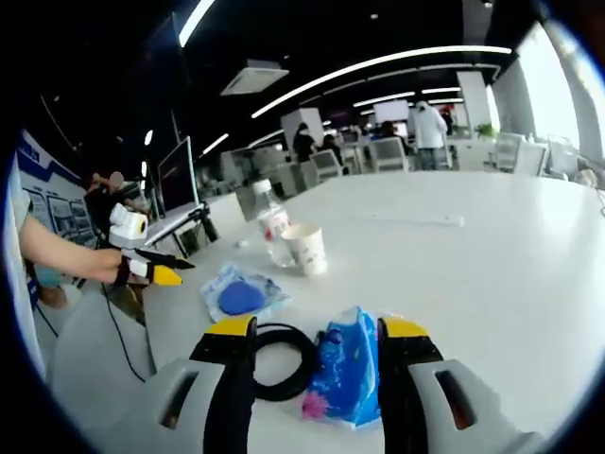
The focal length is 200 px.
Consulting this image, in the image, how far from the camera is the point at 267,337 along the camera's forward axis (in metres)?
0.231

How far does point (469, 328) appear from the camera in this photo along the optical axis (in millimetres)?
159

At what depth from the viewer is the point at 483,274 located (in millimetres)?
217

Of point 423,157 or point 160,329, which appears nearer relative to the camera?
point 160,329

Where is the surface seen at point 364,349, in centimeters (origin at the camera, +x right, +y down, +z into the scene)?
(4.8, 11.2, 16.1)

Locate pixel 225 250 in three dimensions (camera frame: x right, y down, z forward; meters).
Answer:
(-0.276, 0.060, 0.579)

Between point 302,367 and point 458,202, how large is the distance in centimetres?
55.6

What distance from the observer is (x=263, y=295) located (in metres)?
0.316

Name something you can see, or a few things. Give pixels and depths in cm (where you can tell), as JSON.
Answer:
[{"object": "coiled black cable", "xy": [283, 359]}, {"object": "blue tissue pack", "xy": [345, 369], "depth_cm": 16.1}]

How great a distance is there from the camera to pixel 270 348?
22.2 centimetres

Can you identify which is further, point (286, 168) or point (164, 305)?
point (286, 168)

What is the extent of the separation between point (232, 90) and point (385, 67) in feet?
11.746

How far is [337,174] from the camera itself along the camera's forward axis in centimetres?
308.9

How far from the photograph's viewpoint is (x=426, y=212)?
459mm

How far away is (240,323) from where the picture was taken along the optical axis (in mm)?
92

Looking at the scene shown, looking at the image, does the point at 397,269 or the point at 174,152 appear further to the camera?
the point at 174,152

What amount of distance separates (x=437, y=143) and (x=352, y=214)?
2367 mm

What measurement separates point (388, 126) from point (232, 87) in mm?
2593
